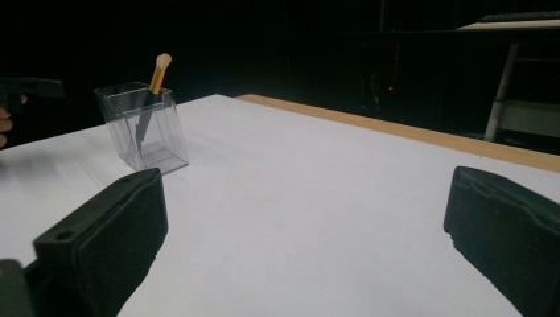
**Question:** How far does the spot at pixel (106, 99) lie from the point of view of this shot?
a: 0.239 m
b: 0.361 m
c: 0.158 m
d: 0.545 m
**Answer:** b: 0.361 m

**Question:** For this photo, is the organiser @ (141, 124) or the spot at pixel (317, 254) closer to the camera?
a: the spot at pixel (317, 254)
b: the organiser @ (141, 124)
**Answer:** a: the spot at pixel (317, 254)

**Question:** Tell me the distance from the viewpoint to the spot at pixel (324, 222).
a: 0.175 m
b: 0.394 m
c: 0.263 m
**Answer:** c: 0.263 m

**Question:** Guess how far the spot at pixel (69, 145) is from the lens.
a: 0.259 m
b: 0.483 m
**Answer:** b: 0.483 m

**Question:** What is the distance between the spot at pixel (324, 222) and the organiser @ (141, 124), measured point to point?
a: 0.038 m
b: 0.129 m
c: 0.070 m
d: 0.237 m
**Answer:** d: 0.237 m

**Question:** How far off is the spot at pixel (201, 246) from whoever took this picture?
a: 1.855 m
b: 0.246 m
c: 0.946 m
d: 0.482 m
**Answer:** b: 0.246 m

